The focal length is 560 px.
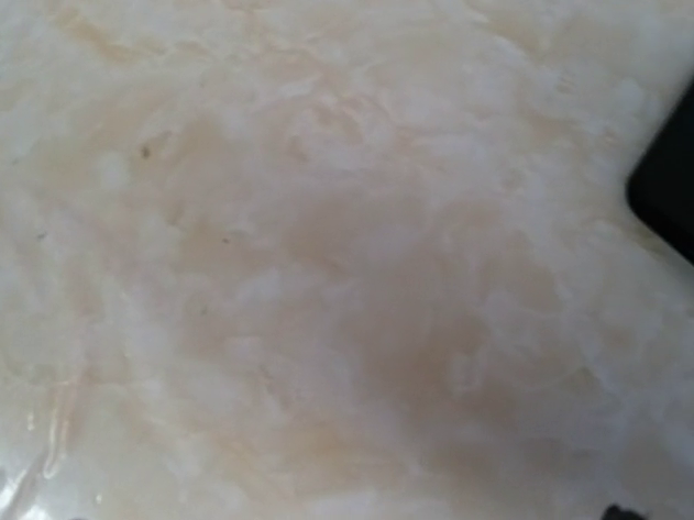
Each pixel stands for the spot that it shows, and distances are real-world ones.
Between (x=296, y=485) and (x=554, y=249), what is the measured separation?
5.05 inches

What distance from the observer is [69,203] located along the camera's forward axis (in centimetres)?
20.7

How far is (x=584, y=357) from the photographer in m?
0.20

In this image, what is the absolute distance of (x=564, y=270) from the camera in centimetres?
20.5

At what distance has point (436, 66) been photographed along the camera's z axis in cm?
22.4

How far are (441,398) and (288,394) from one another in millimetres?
54

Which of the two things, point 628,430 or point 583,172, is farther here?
point 583,172

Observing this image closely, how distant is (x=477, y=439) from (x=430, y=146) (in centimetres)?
11.1

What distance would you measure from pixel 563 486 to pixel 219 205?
0.16 metres

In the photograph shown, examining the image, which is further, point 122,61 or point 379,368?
point 122,61

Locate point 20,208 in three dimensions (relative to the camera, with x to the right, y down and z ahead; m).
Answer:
(-0.131, -0.021, 0.206)

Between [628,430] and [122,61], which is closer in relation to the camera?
[628,430]

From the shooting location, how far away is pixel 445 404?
0.19 metres

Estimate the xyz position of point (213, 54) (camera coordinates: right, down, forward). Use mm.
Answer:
(-56, -86, 224)

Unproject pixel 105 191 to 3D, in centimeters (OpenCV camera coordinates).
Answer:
(-9.5, -2.7, 20.8)

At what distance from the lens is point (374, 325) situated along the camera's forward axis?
0.20 meters

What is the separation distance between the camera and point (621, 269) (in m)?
0.20

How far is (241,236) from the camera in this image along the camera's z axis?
20.5 centimetres

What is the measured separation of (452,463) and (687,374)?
100mm

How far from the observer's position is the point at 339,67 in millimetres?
223

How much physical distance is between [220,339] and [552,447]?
0.12m
